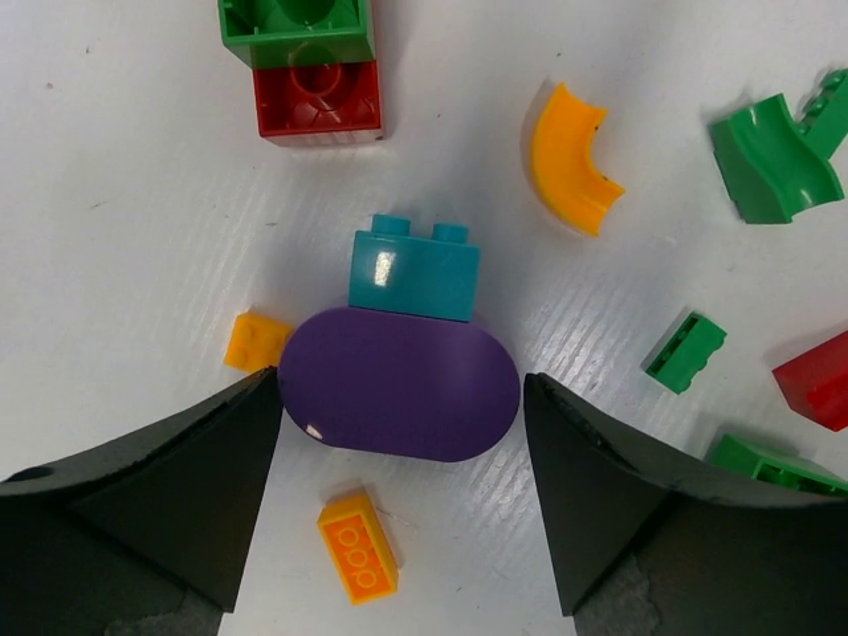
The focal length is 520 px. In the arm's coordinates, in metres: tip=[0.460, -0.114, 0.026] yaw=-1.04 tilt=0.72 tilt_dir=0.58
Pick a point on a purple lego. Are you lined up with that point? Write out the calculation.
Purple lego: at (387, 383)
Spot straight below the gripper: (401, 382)
Gap right in the image ≈ -0.002 m
Gap up in the image ≈ 0.005 m
Image right, in the arm's axes = (cos(yaw), sin(yaw)) = (cos(-1.04), sin(-1.04)) = (0.506, -0.862)
Image up, in the arm's axes = (-sin(yaw), cos(yaw)) = (0.862, 0.506)
Move = gap right × image right + gap up × image up = -0.002 × (0.506, -0.862) + 0.005 × (0.862, 0.506) = (0.003, 0.004) m
New position = tip + move = (0.460, -0.114) + (0.003, 0.004) = (0.463, -0.110) m
Distance to move = √(0.003² + 0.004²) = 0.005 m
Lined up (within 0.02 m)? 0.005 < 0.02, so yes
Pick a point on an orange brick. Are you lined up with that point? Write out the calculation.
Orange brick: at (351, 530)
Spot straight below the gripper: (401, 382)
Gap right in the image ≈ -0.016 m
Gap up in the image ≈ -0.052 m
Image right, in the arm's axes = (cos(yaw), sin(yaw)) = (cos(-1.04), sin(-1.04)) = (0.506, -0.862)
Image up, in the arm's axes = (-sin(yaw), cos(yaw)) = (0.862, 0.506)
Move = gap right × image right + gap up × image up = -0.016 × (0.506, -0.862) + (-0.052) × (0.862, 0.506) = (-0.053, -0.013) m
New position = tip + move = (0.460, -0.114) + (-0.053, -0.013) = (0.407, -0.127) m
Distance to move = √((-0.053)² + (-0.013)²) = 0.055 m
Lined up (within 0.02 m)? 0.055 ≥ 0.02, so no
